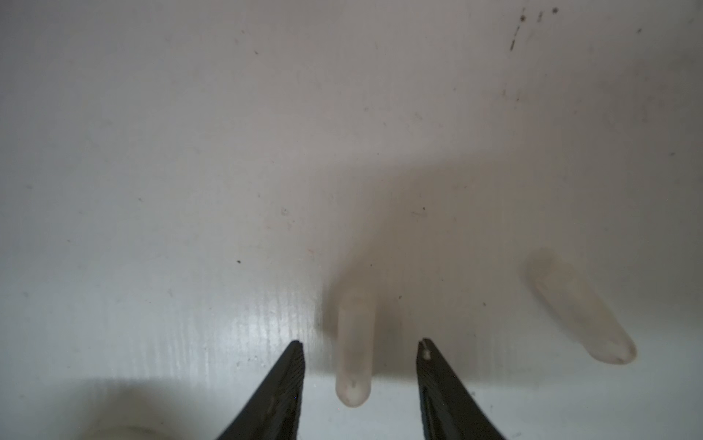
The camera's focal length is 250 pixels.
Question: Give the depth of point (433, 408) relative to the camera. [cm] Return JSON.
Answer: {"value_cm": 7.8}

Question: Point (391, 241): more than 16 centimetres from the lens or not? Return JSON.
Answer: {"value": false}

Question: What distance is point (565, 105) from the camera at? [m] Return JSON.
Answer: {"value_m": 0.099}

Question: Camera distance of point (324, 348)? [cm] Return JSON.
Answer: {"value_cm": 11.1}

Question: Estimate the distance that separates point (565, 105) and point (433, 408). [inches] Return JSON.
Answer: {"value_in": 4.6}

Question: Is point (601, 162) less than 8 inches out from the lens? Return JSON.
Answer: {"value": true}

